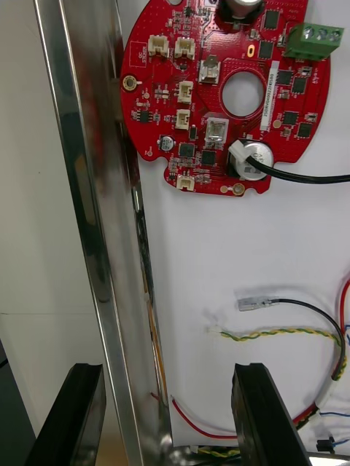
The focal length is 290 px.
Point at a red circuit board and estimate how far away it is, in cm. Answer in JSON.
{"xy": [225, 94], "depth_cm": 12.9}
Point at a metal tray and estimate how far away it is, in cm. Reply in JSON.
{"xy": [81, 182], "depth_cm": 12.3}
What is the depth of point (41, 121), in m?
0.149
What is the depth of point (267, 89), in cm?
12.3
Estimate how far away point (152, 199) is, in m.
0.152
